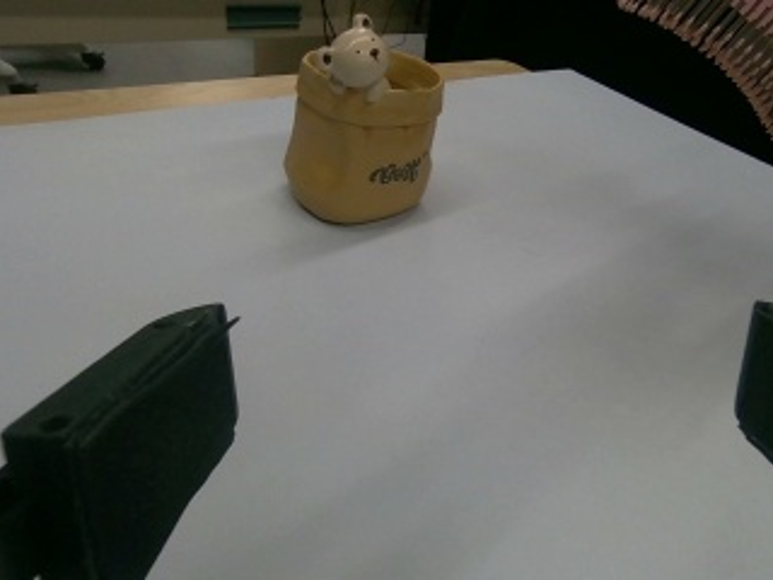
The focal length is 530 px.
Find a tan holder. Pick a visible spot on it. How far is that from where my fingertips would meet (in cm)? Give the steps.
Where the fingertips would meet: at (475, 325), depth ≈ 11.4 cm
Tan holder: at (356, 158), depth ≈ 27.1 cm
Ahead = object depth - fingertip depth = 27.1 - 11.4 = 15.7 cm
Right of the fingertips ≈ -4.8 cm
Down from the fingertips ≈ -7.6 cm
Straight-line distance = sqrt(ahead^2 + right^2 + down^2) = sqrt(15.7^2 + (-4.8)^2 + (-7.6)^2) = 18.1 cm
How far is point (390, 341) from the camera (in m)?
0.236
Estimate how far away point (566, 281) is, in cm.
29.6
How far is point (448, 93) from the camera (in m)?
0.501
